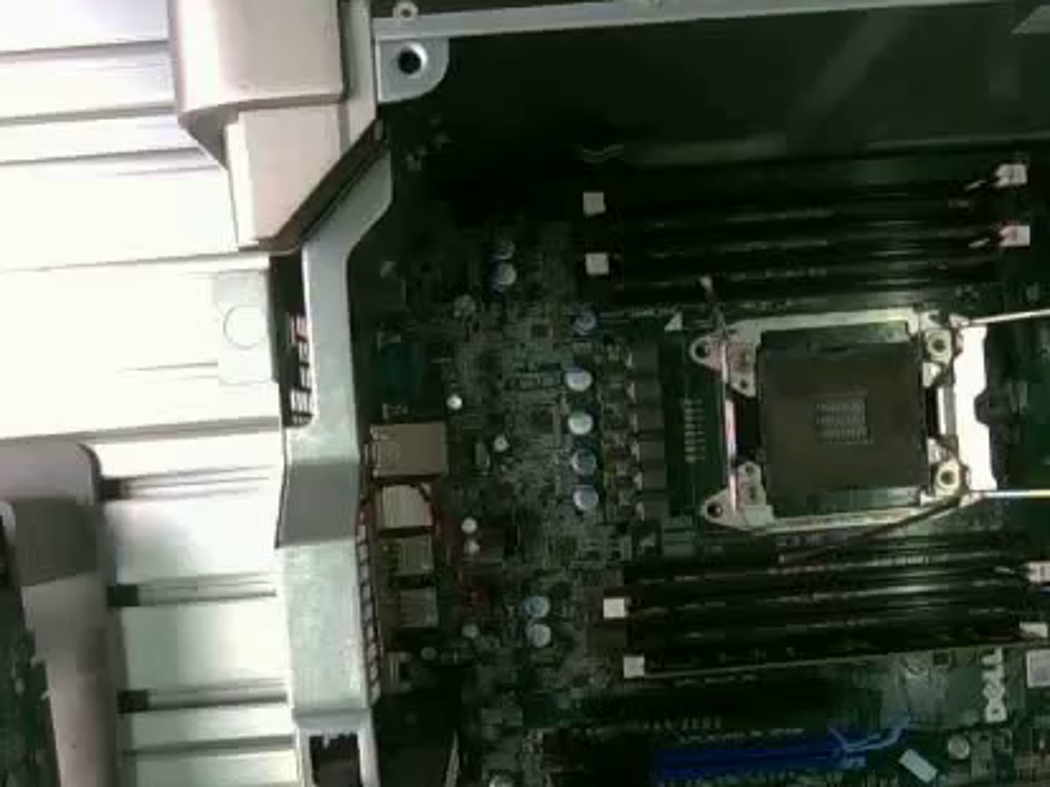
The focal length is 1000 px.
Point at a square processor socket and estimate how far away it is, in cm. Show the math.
Pixel: (838, 402)
Edge pixels: (761, 425), (923, 415)
Size in the image = √((923 - 761)² + (425 - 415)²) = 162 px
Physical size ≈ 5.8 cm
Depth = focal length · physical size / size in the image = 1000 · 5.8 / 162 = 35.8 cm
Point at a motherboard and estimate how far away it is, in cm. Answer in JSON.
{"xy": [800, 503], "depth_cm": 35.4}
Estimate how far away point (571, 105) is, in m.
0.27
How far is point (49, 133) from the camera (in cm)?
36.6
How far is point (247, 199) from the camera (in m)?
0.20
